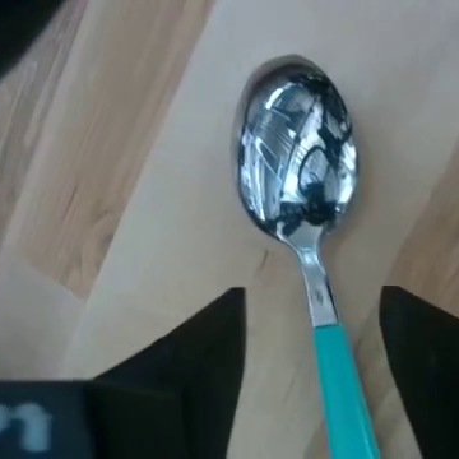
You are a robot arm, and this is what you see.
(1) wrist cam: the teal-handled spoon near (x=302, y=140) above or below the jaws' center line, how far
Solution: 0.04 meters up.
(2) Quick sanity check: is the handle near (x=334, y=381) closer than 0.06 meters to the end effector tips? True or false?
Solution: True.
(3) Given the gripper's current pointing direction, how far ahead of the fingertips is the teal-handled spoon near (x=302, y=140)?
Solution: Approx. 0.03 meters.
